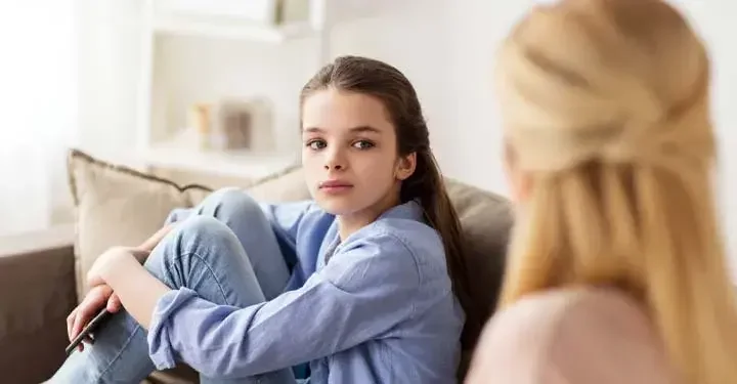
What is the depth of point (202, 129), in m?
2.502
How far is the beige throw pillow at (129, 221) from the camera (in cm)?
213.3
